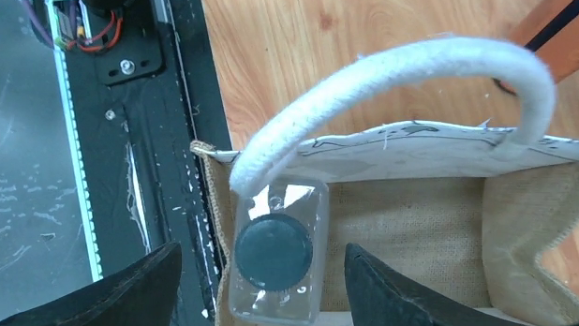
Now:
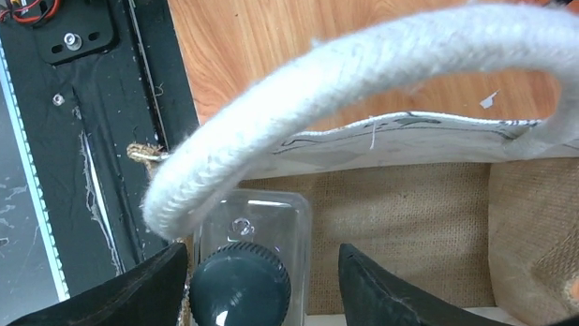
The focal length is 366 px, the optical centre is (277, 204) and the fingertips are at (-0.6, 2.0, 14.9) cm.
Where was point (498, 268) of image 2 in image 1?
[493, 269]
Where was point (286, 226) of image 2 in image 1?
[312, 203]
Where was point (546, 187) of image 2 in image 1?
[528, 191]
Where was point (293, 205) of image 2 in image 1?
[318, 189]
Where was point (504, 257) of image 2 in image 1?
[496, 254]
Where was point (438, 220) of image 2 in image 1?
[439, 228]
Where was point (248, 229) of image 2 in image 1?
[280, 205]
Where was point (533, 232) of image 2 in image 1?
[517, 227]
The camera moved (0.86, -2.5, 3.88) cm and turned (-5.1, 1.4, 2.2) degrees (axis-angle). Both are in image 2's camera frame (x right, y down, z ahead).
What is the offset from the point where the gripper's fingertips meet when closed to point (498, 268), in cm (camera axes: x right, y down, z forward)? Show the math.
In image 1: (493, 269)
Lens distortion: small
Corrected for the turn = (493, 269) rotated by (5.1, -1.4, -2.2) degrees = (481, 227)
Shift in y = 227 - 268 = -41 px
Pixels from centre = 227 - 204 = 23 px
Depth = (focal length × move down - pixels from centre × move ahead) / shift = (366 × (-2.5) - 23 × 3.88) / (-41) = (-915 - 89.24) / (-41) = -1004.24 / (-41) = 24.5 cm
Right of the camera ≈ 15.1 cm
Down from the camera ≈ 4.3 cm
From the fingertips = (right, down, depth) - fingertips = (15.1, 4.3, 24.5) - (-0.6, 2.0, 14.9) = (15.7, 2.3, 9.6) cm
Between the fingers? no
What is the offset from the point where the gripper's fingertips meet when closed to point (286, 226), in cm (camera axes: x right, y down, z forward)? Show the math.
In image 1: (312, 203)
Lens distortion: small
Corrected for the turn = (312, 203) rotated by (5.1, -1.4, -2.2) degrees = (302, 169)
Shift in y = 169 - 226 = -57 px
Pixels from centre = 169 - 204 = -35 px
Depth = (focal length × move down - pixels from centre × move ahead) / shift = (366 × (-2.5) - (-35) × 3.88) / (-57) = (-915 - (-135.8)) / (-57) = -779.2 / (-57) = 13.7 cm
Right of the camera = (x - centre x) × depth / focal length = (286 - 277) × 13.7 / 366 = 0.3 cm
Down from the camera = (y - centre y) × depth / focal length = (226 - 204) × 13.7 / 366 = 0.8 cm
From the fingertips = (right, down, depth) - fingertips = (0.3, 0.8, 13.7) - (-0.6, 2.0, 14.9) = (0.9, -1.2, -1.2) cm
Between the fingers? maybe
